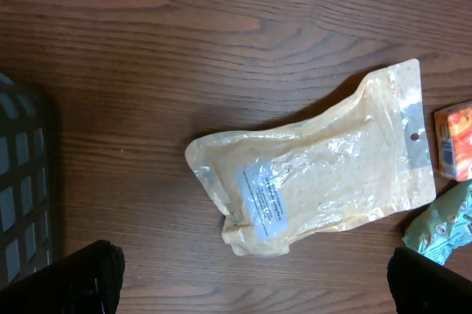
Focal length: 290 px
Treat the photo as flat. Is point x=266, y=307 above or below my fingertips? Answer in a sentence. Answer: In the photo, point x=266, y=307 is below the fingertips.
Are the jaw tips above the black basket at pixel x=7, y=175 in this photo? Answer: No.
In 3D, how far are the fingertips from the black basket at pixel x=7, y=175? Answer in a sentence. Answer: The gap is 0.178 m.
